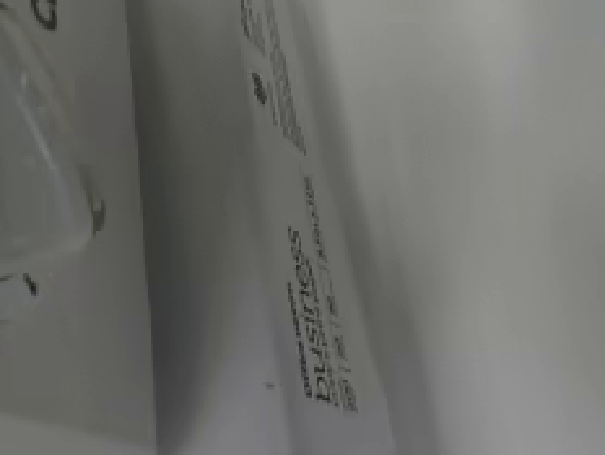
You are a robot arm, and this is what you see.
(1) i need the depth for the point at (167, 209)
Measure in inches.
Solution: Somewhere near 7 in.
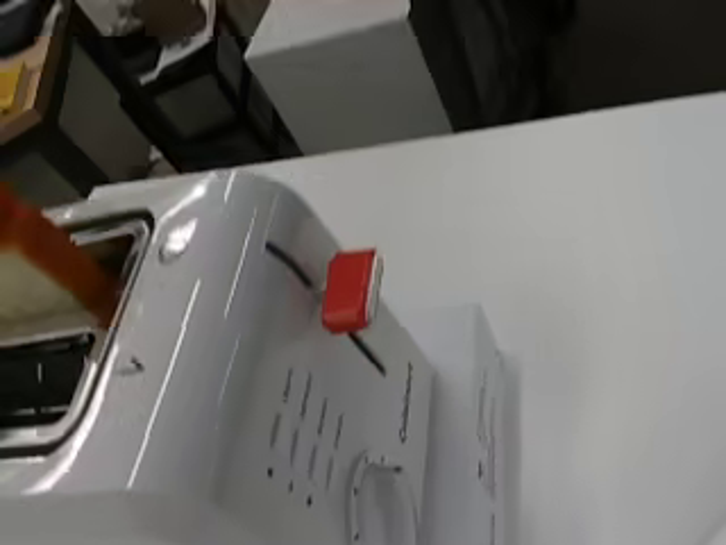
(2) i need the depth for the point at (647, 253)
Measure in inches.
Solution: Somewhere near 18 in.
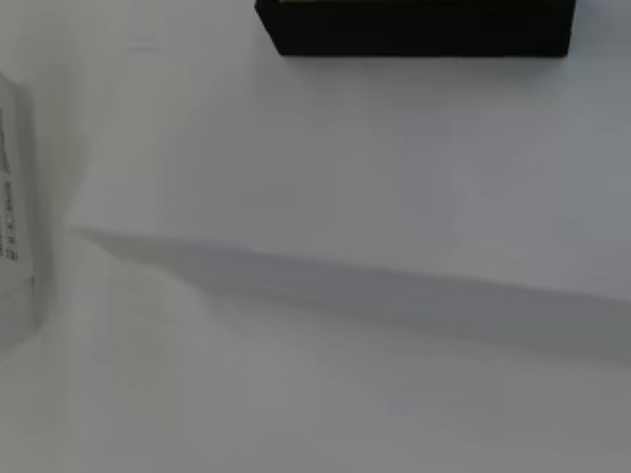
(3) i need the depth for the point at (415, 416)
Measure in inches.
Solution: Somewhere near 12 in.
